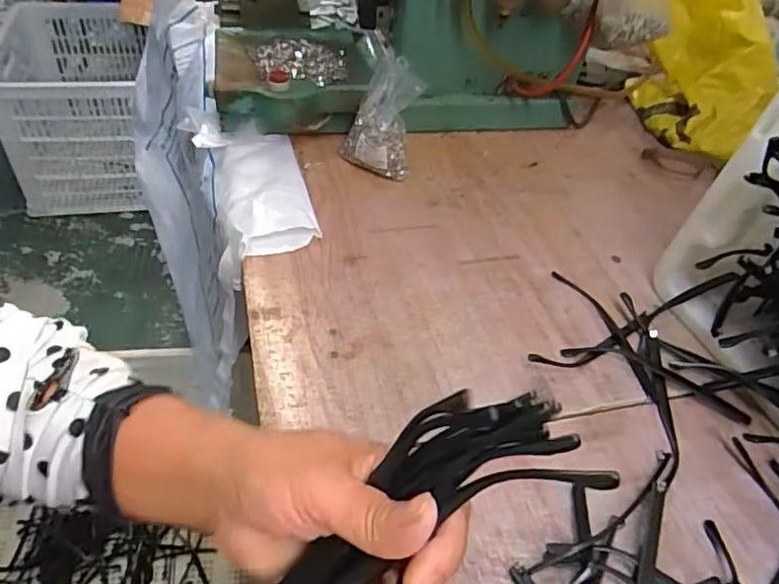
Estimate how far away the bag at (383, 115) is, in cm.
58.6
